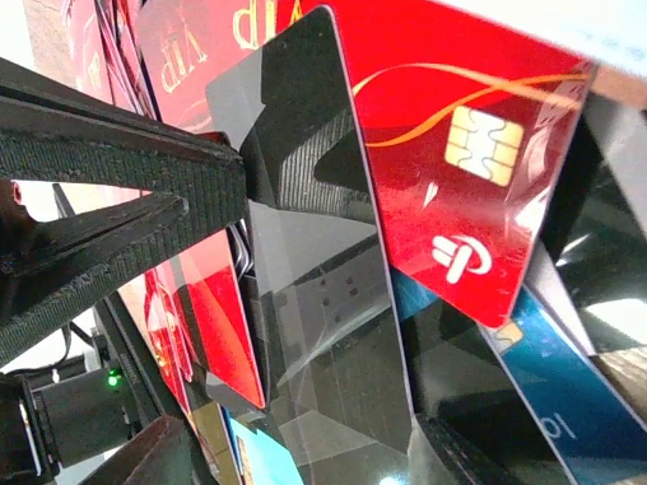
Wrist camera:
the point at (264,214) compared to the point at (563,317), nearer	point at (563,317)
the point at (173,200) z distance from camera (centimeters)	11.5
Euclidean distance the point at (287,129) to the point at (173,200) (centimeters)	3.3
